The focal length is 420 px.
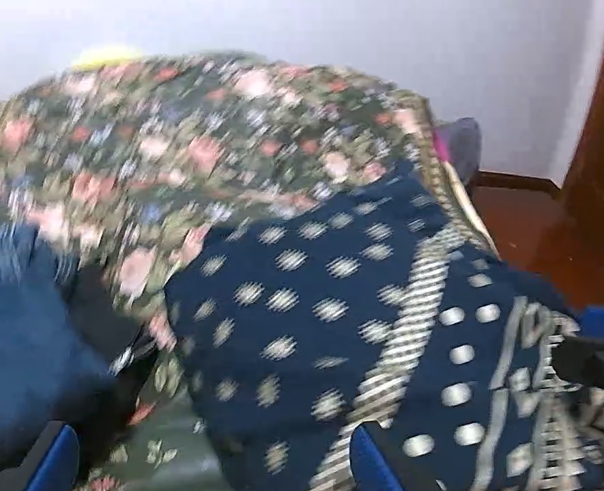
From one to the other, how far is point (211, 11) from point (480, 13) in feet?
3.36

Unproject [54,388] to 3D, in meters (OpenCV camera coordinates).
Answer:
(-0.119, 0.067, 0.169)

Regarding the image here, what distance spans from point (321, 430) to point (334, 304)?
0.190 ft

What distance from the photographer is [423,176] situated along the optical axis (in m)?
0.66

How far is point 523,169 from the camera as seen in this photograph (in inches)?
76.87

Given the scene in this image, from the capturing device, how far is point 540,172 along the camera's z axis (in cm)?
200.0

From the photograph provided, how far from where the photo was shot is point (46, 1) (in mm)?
955

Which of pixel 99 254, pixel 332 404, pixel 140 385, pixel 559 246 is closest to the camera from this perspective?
pixel 332 404

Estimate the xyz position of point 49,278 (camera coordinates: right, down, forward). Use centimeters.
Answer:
(-16.0, 1.7, 23.3)

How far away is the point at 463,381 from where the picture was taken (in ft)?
0.55

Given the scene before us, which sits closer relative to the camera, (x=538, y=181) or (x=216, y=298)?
(x=216, y=298)

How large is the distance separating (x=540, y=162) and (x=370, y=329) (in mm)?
2236

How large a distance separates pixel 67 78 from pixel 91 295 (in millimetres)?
434

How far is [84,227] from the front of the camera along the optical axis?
40.9cm

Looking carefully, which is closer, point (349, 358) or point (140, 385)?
point (349, 358)

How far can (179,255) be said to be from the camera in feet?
1.06

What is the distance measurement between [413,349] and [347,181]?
445 millimetres

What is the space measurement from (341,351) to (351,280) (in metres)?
0.04

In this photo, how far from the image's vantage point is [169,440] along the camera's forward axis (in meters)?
0.22

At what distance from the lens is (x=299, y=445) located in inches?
6.25

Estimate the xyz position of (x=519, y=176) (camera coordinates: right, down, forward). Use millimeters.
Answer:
(1152, -397, 1977)

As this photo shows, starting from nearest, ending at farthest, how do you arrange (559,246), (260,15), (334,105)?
1. (334,105)
2. (260,15)
3. (559,246)

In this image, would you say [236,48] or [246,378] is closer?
[246,378]
